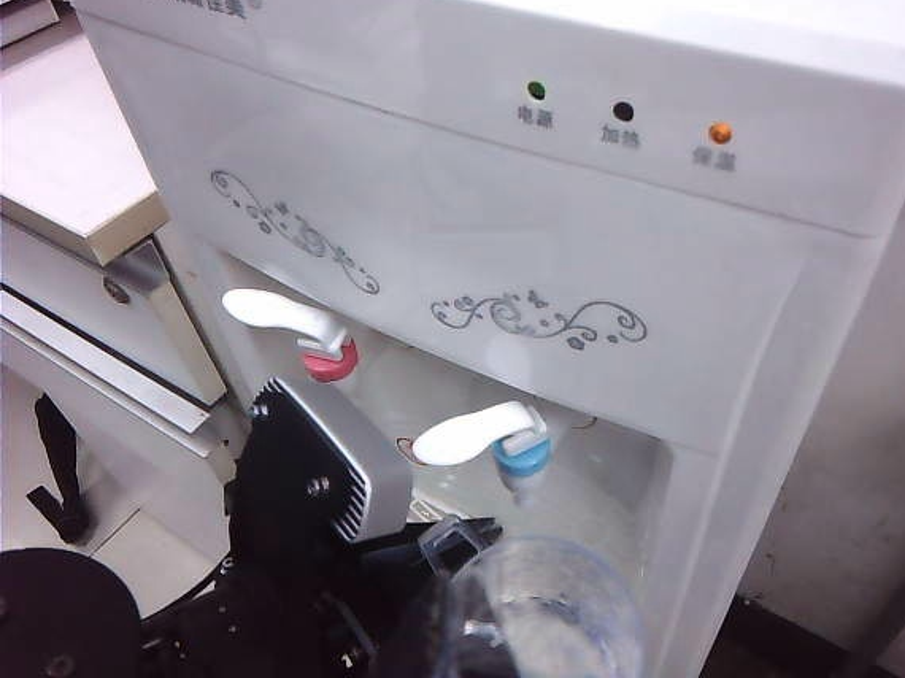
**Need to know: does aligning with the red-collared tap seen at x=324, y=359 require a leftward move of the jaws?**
yes

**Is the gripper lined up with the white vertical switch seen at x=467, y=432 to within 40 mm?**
no

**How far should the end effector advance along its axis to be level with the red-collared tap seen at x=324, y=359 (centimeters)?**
20.6

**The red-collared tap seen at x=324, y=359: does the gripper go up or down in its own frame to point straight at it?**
down

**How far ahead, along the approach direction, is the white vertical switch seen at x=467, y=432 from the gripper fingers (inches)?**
5.8

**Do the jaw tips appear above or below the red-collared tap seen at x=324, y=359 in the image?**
below

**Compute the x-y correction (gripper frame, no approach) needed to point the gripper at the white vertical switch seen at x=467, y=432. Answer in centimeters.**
left by 1.3 / down by 10.8

